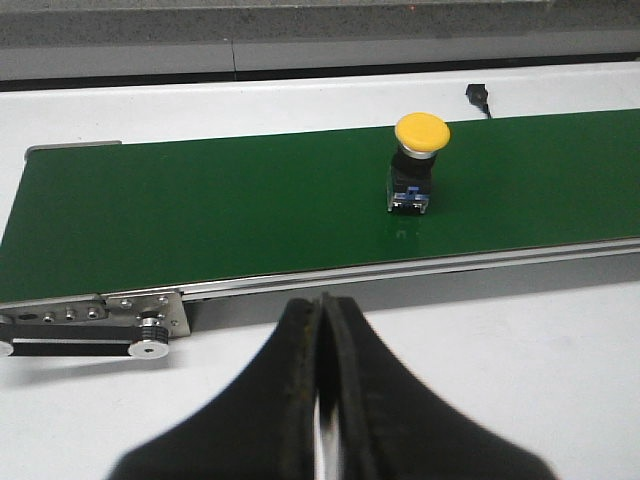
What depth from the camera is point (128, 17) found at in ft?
1.707

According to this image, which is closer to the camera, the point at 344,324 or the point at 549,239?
the point at 344,324

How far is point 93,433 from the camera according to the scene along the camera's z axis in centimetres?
34.2

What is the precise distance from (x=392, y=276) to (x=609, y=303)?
202 millimetres

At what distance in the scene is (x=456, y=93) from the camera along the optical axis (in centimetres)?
60.2

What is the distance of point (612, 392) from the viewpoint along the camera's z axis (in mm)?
374

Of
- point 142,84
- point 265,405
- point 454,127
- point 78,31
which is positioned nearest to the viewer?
point 265,405

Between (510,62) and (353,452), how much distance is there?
26.23 inches

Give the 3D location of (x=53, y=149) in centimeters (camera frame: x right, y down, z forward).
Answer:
(-22.5, -5.8, 41.7)

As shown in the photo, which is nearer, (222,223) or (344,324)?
(344,324)

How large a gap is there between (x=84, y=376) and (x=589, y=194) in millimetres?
422

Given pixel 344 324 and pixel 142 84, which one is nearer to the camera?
pixel 344 324

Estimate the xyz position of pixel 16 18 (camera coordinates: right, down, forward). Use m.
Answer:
(-0.313, -0.205, 0.508)

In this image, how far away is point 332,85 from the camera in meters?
0.602

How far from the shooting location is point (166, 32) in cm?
53.9

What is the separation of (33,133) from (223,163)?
0.831 feet

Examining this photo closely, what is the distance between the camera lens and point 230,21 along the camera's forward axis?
1.759 feet

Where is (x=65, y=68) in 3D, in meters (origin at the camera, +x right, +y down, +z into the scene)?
(-0.292, -0.171, 0.566)

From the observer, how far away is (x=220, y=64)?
1.924 ft

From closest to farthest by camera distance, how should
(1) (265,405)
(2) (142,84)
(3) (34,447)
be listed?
(1) (265,405) < (3) (34,447) < (2) (142,84)

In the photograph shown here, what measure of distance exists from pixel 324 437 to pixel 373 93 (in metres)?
0.532

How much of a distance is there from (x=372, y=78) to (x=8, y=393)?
49.1cm

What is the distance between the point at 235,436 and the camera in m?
0.062
